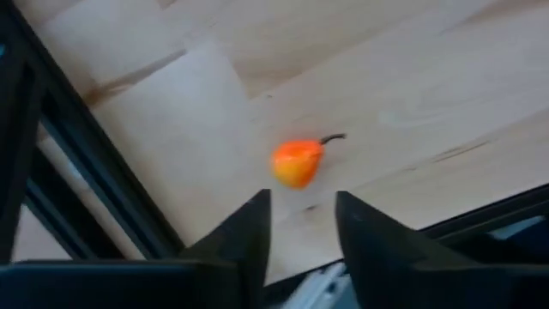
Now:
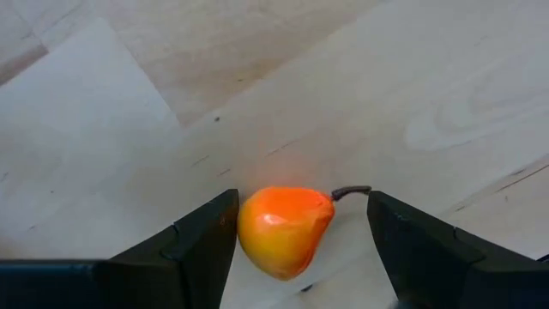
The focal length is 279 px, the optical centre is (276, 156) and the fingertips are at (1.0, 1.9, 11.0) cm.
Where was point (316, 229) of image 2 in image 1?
[311, 160]
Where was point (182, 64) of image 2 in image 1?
[255, 65]
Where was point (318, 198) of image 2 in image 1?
[313, 144]
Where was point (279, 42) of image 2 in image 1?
[310, 56]
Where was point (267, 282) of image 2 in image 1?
[284, 190]
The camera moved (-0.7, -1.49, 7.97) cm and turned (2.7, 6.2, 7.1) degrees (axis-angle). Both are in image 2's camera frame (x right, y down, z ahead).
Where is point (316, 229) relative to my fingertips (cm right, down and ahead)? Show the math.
In image 1: (311, 160)
Lens distortion: small
Corrected for the turn = (311, 160) rotated by (-2.7, -6.2, -7.1) degrees = (282, 171)
Parallax in y = 171 - 229 = -58 px
Pixels from centre = 171 - 156 = 15 px
Depth = (focal length * move down - pixels from centre * move ahead) / parallax = (279 * (-1.49) - 15 * 7.97) / (-58) = (-415.71 - 119.55) / (-58) = -535.26 / (-58) = 9.2 cm
Right of the camera = (x - centre x) * depth / focal length = (316 - 276) * 9.2 / 279 = 1.3 cm
Down from the camera = (y - centre y) * depth / focal length = (229 - 156) * 9.2 / 279 = 2.4 cm
From the fingertips = (right, down, depth) - fingertips = (1.3, 2.4, 9.2) - (1.0, 1.9, 11.0) = (0.3, 0.5, -1.8) cm
Between the fingers? yes
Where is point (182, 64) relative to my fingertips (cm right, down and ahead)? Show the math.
In image 1: (255, 65)
Lens distortion: small
Corrected for the turn = (255, 65) rotated by (-2.7, -6.2, -7.1) degrees = (214, 83)
Parallax in x = 214 - 182 = 32 px
Pixels from centre = 214 - 276 = -62 px
Depth = (focal length * move right - pixels from centre * move ahead) / parallax = (279 * (-0.7) - (-62) * 7.97) / 32 = (-195.3 - (-494.14)) / 32 = 298.84 / 32 = 9.3 cm
Right of the camera = (x - centre x) * depth / focal length = (182 - 276) * 9.3 / 279 = -3.1 cm
Down from the camera = (y - centre y) * depth / focal length = (64 - 156) * 9.3 / 279 = -3.1 cm
From the fingertips = (right, down, depth) - fingertips = (-3.1, -3.1, 9.3) - (1.0, 1.9, 11.0) = (-4.1, -5.0, -1.7) cm
Between the fingers? no
